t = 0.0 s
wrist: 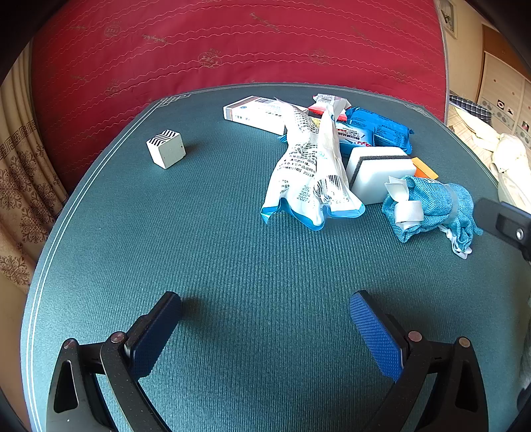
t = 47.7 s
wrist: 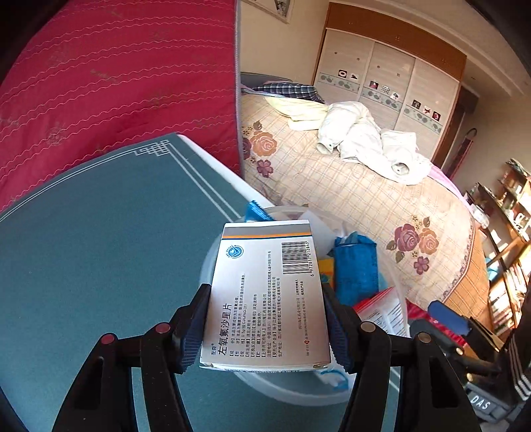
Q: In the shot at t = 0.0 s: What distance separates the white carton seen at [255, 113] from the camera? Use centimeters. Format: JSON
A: {"answer_cm": 22.8}
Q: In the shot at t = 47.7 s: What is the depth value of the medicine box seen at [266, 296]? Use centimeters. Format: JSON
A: {"answer_cm": 10.5}
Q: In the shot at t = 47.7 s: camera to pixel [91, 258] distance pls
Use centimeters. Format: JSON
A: {"answer_cm": 18.4}
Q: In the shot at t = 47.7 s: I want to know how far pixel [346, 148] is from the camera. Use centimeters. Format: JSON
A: {"answer_cm": 82.1}
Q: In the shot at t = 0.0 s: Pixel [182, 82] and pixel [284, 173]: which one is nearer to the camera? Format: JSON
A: {"answer": "pixel [284, 173]"}
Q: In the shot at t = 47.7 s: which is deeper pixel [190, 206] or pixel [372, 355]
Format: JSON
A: {"answer": "pixel [190, 206]"}
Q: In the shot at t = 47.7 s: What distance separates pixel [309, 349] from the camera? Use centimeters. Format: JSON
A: {"answer_cm": 8.4}
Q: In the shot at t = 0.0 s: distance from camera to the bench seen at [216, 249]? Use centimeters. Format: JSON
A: {"answer_cm": 13.6}
